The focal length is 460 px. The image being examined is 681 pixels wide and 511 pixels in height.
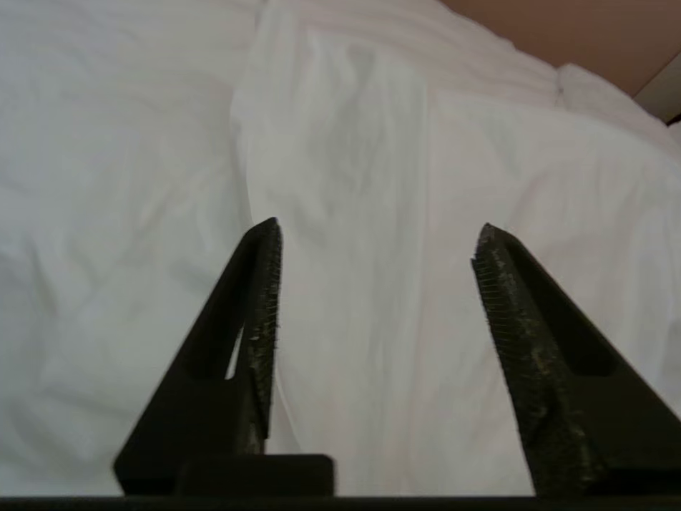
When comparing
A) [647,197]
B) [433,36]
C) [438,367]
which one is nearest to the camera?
[438,367]

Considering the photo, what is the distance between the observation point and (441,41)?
1.17 m

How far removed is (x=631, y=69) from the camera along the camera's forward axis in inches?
81.35

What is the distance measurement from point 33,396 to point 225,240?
0.16 metres

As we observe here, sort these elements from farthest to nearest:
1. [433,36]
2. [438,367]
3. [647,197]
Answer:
1. [433,36]
2. [647,197]
3. [438,367]

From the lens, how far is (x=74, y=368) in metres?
0.30

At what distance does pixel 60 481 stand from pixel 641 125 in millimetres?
1466

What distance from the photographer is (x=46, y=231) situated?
1.074 ft

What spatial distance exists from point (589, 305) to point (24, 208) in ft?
1.36

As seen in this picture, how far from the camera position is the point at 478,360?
295mm

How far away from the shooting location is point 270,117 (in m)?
0.34

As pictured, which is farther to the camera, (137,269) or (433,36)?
(433,36)

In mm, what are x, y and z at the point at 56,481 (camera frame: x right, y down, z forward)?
(-187, 149, 304)

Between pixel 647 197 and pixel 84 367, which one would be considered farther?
pixel 647 197

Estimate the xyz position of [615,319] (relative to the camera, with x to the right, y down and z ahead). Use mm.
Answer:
(210, 49, 348)

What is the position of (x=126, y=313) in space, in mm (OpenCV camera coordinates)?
(-143, 39, 310)

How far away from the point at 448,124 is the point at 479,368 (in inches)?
7.71

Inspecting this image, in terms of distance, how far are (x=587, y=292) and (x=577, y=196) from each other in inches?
3.46

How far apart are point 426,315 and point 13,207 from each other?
0.30 meters

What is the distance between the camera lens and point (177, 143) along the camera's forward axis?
0.39 m

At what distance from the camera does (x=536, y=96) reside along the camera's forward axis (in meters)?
1.16

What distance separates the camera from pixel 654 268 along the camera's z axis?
385 mm

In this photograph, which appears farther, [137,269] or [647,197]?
[647,197]
